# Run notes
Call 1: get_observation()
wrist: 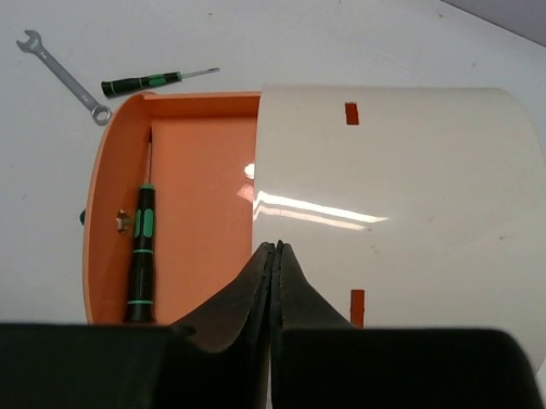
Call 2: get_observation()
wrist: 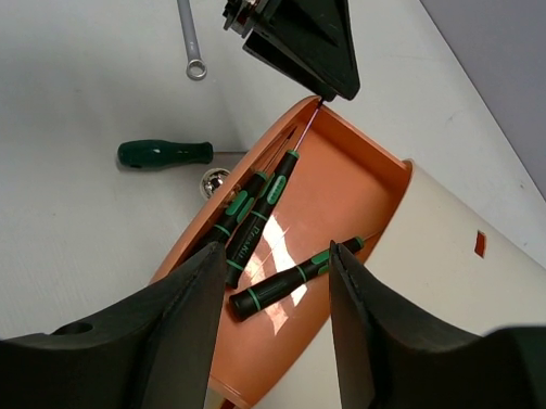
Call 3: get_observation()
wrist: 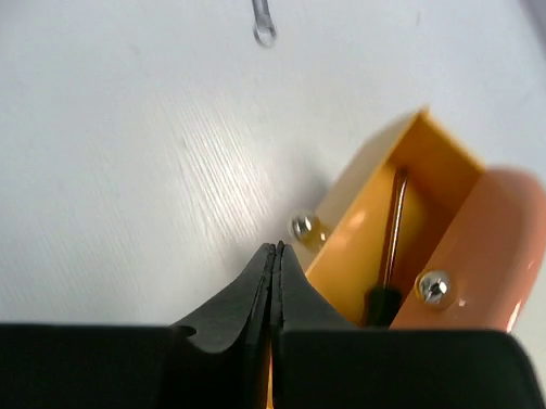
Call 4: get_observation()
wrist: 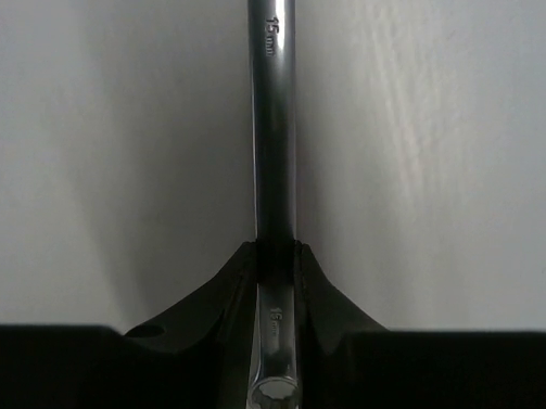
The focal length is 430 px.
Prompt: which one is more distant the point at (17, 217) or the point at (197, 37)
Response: The point at (17, 217), it's more distant.

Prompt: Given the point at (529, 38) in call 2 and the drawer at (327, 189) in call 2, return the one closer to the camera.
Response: The drawer at (327, 189) in call 2 is closer to the camera.

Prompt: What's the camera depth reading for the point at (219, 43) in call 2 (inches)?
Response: 21.2 inches from the camera.

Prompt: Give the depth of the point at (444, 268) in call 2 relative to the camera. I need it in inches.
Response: Roughly 8.9 inches from the viewpoint.

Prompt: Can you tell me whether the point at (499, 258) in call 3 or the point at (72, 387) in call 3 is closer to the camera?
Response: The point at (72, 387) in call 3, by the look of it.

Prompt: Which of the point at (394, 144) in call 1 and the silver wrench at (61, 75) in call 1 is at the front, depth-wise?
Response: It's the point at (394, 144) in call 1.

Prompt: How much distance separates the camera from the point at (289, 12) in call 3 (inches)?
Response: 18.4 inches.

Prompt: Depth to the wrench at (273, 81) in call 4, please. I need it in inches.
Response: It's roughly 4.9 inches from the lens.

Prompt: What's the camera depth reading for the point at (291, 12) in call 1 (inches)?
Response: I'd say 22.1 inches.

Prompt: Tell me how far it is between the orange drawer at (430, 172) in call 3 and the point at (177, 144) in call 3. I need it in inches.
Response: Close to 9.4 inches.

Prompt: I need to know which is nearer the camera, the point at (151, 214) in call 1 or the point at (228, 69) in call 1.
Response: I'd say the point at (151, 214) in call 1.

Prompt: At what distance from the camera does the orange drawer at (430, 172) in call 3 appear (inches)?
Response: 12.9 inches from the camera.

